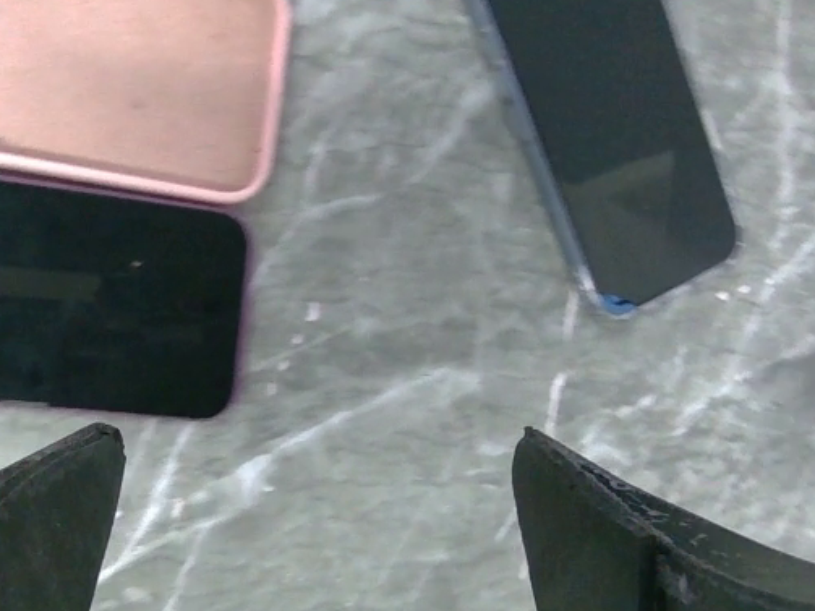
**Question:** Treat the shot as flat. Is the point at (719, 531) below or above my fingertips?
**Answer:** below

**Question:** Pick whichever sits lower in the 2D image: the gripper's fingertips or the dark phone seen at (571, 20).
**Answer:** the gripper's fingertips

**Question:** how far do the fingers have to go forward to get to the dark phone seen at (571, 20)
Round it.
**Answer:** 17 cm

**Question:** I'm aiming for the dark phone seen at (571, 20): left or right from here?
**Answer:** right

